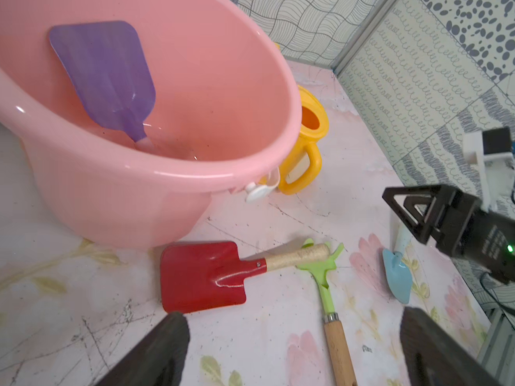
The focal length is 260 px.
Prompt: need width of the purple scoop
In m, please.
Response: 0.07 m

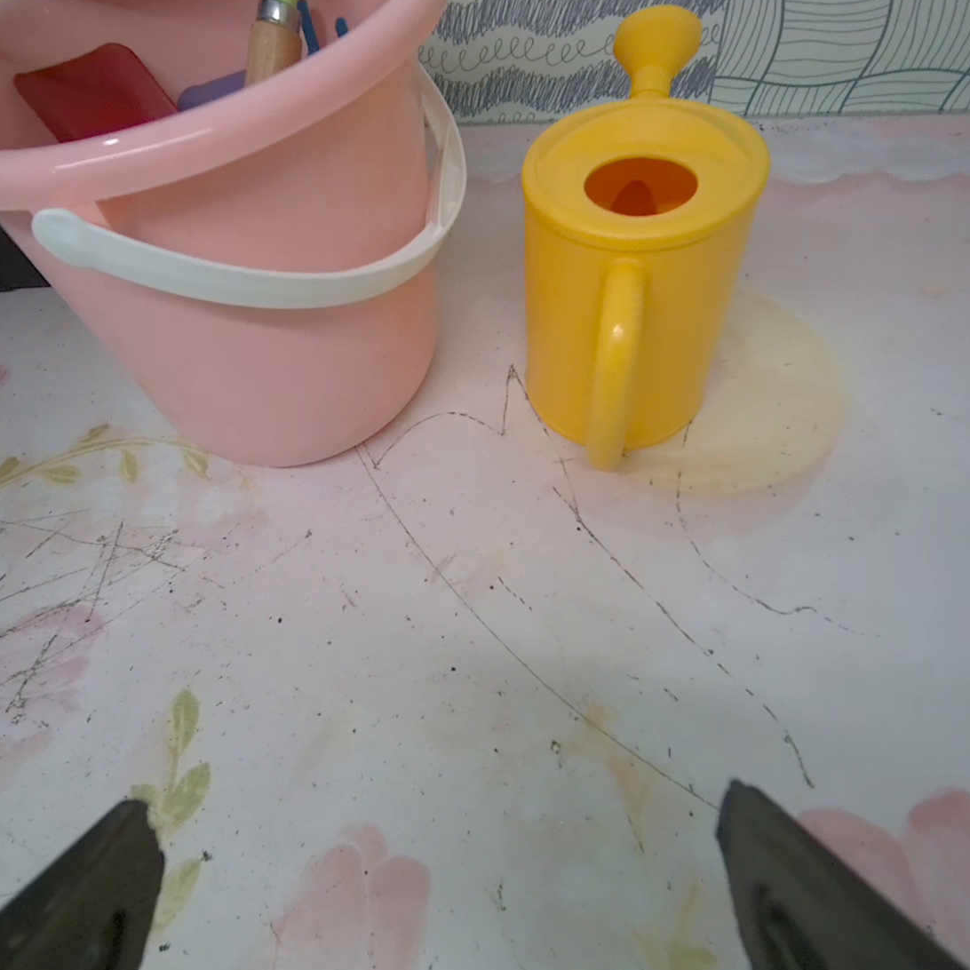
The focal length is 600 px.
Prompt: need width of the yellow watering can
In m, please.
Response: 0.09 m

